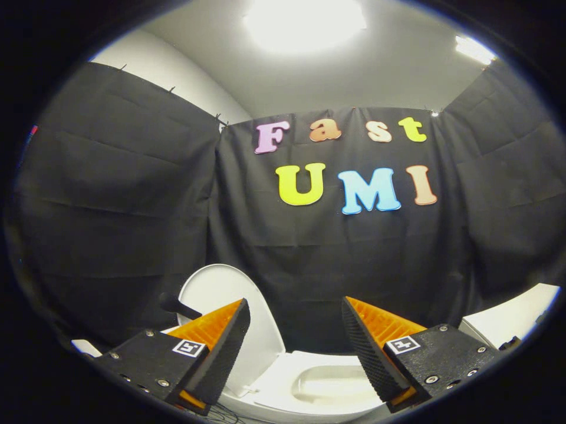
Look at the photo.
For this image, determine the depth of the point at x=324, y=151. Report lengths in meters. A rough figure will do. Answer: about 1.22 meters
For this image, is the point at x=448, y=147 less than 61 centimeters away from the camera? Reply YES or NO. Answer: NO
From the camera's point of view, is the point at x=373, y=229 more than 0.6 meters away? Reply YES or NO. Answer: YES
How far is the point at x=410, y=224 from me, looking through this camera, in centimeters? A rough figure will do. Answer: about 98 centimeters
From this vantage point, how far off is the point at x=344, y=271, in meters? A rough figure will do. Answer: about 1.02 meters
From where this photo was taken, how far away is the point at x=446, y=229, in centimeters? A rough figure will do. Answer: about 89 centimeters
